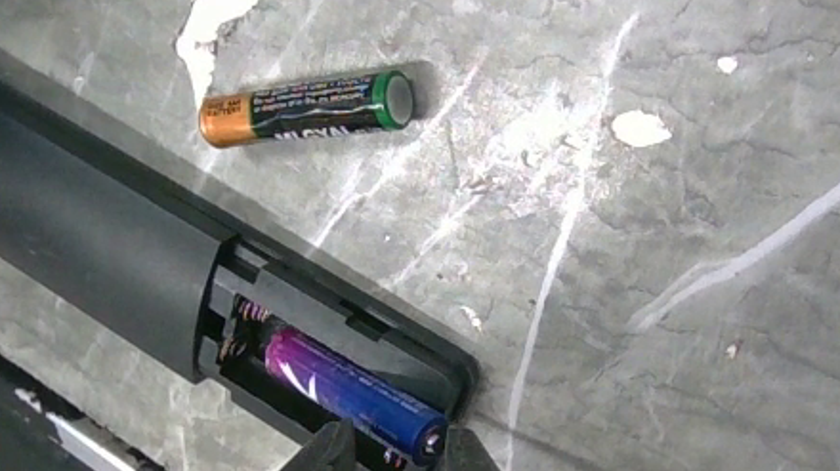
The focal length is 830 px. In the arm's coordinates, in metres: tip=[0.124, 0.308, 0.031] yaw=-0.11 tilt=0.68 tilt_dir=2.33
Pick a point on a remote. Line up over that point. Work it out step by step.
Remote: pixel (63, 218)
Spot straight below the gripper: (413, 427)
Offset right in the image ≈ -0.088 m
Offset up in the image ≈ 0.026 m
Image right, in the arm's axes = (cos(yaw), sin(yaw)) = (cos(-0.11), sin(-0.11)) = (0.994, -0.110)
Image up, in the arm's axes = (-sin(yaw), cos(yaw)) = (0.110, 0.994)
Move = offset right * image right + offset up * image up = -0.088 * (0.994, -0.110) + 0.026 * (0.110, 0.994) = (-0.085, 0.036) m
Goal = tip + move = (0.124, 0.308) + (-0.085, 0.036) = (0.039, 0.344) m
Distance to move = sqrt((-0.085)^2 + 0.036^2) = 0.092 m
Lined up before the move (within 0.02 m)? 0.092 >= 0.02, so no
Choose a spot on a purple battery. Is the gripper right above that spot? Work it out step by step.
Purple battery: pixel (359, 388)
Spot straight below the gripper: (413, 427)
Offset right in the image ≈ -0.012 m
Offset up in the image ≈ 0.004 m
Image right, in the arm's axes = (cos(yaw), sin(yaw)) = (cos(-0.11), sin(-0.11)) = (0.994, -0.110)
Image up, in the arm's axes = (-sin(yaw), cos(yaw)) = (0.110, 0.994)
Move = offset right * image right + offset up * image up = -0.012 * (0.994, -0.110) + 0.004 * (0.110, 0.994) = (-0.011, 0.005) m
Goal = tip + move = (0.124, 0.308) + (-0.011, 0.005) = (0.113, 0.313) m
Distance to move = sqrt((-0.011)^2 + 0.005^2) = 0.012 m
Lined up (within 0.02 m)? 0.012 < 0.02, so yes
